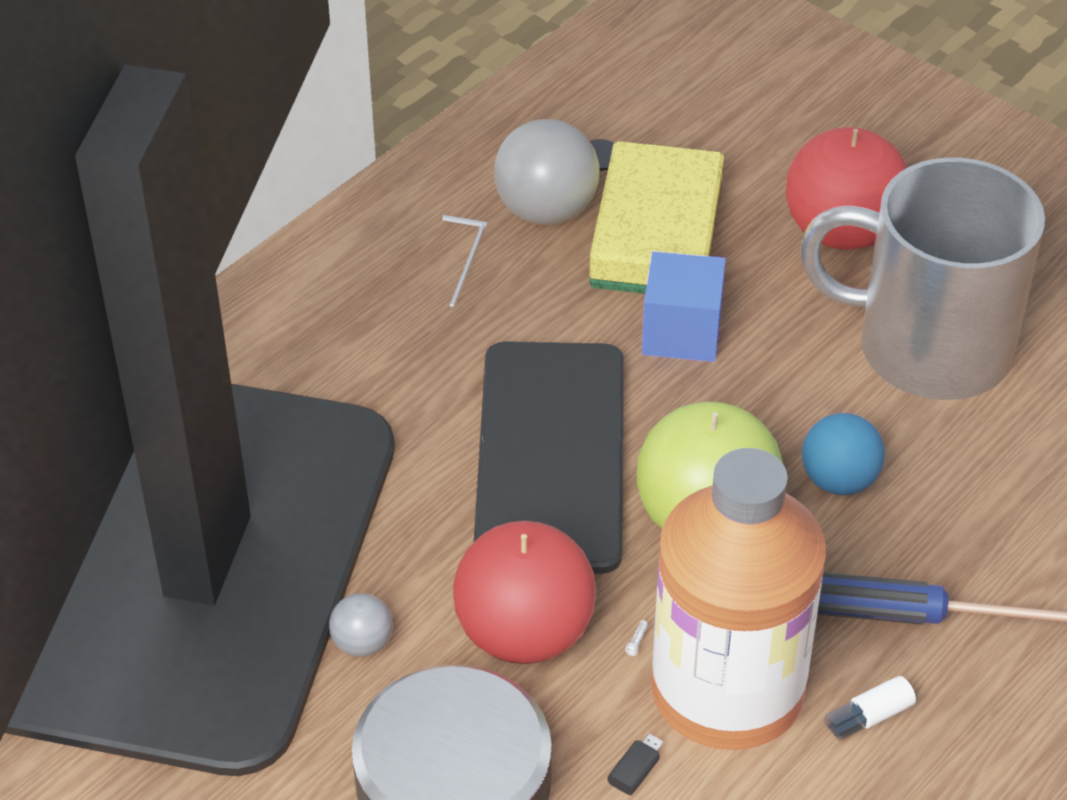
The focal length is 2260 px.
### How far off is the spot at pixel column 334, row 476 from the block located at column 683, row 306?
8 inches

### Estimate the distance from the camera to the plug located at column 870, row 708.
39 inches

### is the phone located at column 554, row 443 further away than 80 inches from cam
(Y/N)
N

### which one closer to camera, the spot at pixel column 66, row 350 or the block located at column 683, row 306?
the spot at pixel column 66, row 350

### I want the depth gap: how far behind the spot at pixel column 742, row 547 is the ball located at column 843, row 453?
6 inches

